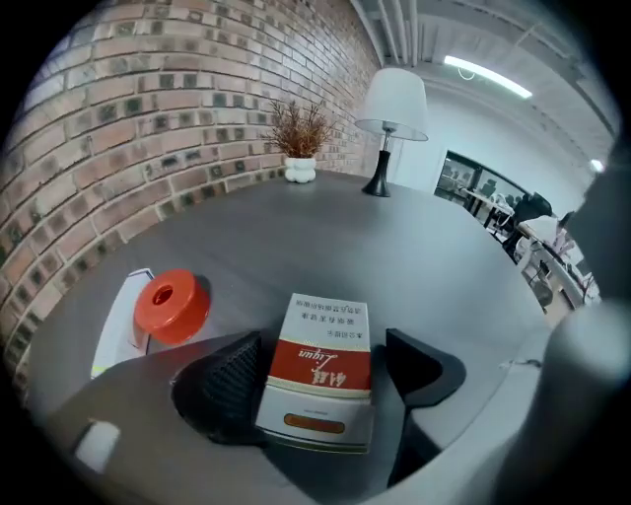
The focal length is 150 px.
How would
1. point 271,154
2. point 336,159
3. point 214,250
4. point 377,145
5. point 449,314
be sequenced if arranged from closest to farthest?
point 449,314 → point 214,250 → point 271,154 → point 336,159 → point 377,145

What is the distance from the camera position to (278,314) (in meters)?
0.108

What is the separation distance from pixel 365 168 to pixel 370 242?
96.55 inches

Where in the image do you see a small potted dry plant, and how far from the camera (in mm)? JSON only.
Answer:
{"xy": [299, 147], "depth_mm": 398}

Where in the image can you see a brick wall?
(147, 118)

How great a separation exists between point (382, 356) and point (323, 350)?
0.046 metres

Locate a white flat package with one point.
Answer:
[120, 321]

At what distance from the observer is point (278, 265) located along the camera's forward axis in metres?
0.152

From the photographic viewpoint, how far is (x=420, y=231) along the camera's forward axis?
0.780ft

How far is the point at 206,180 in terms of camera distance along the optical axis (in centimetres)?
38.3

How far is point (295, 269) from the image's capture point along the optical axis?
0.488 feet

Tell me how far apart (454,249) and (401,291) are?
0.544 ft

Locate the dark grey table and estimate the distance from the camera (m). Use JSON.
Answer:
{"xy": [325, 248], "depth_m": 0.180}

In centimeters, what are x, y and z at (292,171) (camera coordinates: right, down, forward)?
(-9.2, -28.0, 45.7)

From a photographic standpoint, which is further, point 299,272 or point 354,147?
point 354,147

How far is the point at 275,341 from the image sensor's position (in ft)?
0.300

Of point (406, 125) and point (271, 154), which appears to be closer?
point (406, 125)

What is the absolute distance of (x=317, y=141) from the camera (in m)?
0.418

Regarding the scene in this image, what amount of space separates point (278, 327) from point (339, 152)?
4.735 ft

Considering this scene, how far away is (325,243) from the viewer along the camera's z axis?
189 millimetres

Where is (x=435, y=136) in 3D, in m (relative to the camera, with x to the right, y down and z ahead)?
(2.160, -2.210, 1.922)

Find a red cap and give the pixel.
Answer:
(170, 303)

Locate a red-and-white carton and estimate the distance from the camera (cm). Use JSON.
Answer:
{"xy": [320, 370], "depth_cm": 6.4}
